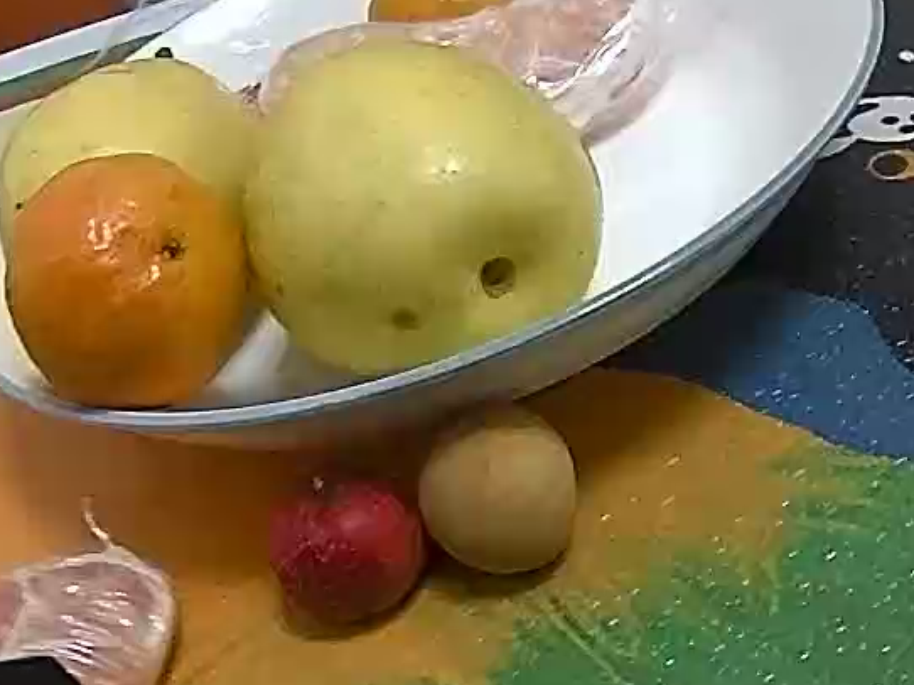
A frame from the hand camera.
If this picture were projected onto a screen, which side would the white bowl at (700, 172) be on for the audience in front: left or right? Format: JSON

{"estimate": "right"}

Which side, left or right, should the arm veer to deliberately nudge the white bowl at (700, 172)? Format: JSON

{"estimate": "right"}

